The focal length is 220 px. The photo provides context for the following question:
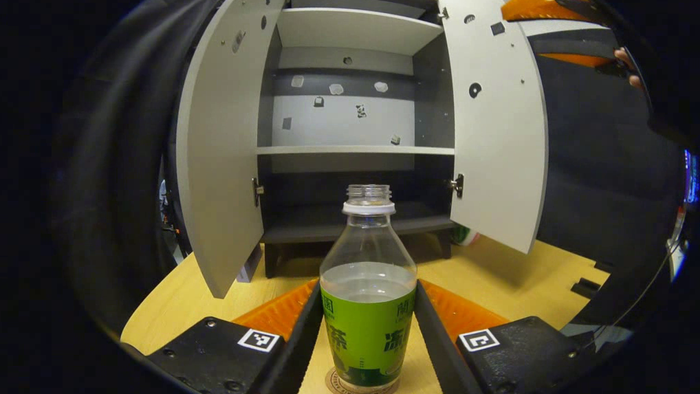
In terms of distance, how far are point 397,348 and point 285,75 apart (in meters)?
0.756

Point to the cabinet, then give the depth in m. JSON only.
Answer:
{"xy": [357, 122], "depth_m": 0.665}

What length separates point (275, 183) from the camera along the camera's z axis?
24.65 inches

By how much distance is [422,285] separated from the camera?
12.8cm

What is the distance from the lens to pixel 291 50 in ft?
1.835

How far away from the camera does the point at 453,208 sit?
0.489m

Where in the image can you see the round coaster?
(340, 390)

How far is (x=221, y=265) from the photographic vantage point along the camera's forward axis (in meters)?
0.229

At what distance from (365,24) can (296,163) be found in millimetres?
518

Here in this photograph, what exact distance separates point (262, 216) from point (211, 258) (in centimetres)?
24.0

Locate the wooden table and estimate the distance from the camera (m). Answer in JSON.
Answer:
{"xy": [515, 274], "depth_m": 0.398}

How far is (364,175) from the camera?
67.9cm

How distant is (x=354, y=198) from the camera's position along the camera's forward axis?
0.427ft

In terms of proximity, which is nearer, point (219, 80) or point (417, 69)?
point (219, 80)

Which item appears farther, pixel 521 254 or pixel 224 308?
pixel 521 254

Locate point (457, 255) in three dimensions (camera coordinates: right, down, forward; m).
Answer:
(0.292, 0.187, 0.534)

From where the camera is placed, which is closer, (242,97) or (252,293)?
(242,97)

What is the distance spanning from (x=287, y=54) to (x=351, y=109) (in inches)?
12.45

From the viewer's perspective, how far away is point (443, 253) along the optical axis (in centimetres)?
52.9

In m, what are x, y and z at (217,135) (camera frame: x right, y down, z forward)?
(-0.167, -0.084, 0.228)
